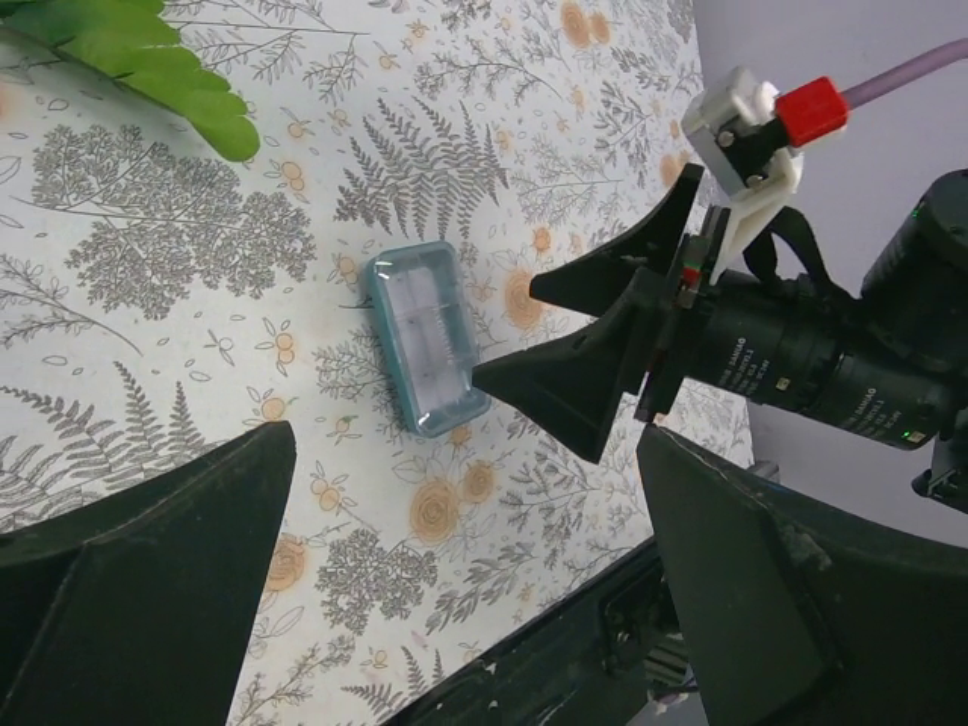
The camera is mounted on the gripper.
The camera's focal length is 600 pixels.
Projected onto the approach axis, the distance from the fingertips to the frilled green leaf at (118, 38) comes to 17.8 cm.
To line the gripper up with the frilled green leaf at (118, 38), it needs to move 14.7 cm to the left.
